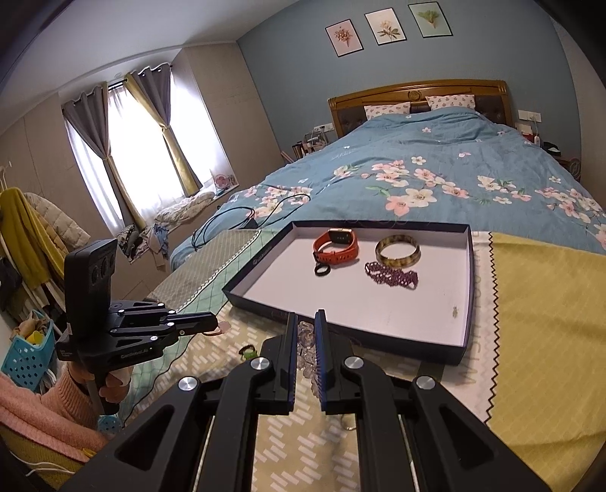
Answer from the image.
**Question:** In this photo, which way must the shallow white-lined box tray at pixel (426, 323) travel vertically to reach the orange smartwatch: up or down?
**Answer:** up

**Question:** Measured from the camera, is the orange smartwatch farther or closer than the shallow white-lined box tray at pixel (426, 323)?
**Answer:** farther

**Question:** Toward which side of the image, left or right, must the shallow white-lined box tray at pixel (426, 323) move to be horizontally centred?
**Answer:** left

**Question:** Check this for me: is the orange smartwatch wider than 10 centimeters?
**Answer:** no

